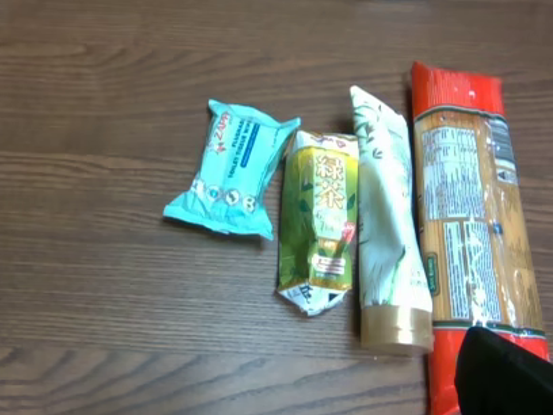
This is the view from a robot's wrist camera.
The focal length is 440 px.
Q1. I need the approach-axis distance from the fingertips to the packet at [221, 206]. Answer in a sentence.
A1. To be level with the packet at [221, 206], the gripper must still advance 23.3 centimeters.

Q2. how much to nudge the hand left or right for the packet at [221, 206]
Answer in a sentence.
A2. I need to move sideways to line up with the packet at [221, 206], and the move is 0.3 centimeters right.

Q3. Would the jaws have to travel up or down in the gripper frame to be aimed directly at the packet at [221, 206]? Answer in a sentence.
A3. For pointing at the packet at [221, 206], the required vertical shift in the gripper's own frame is down.

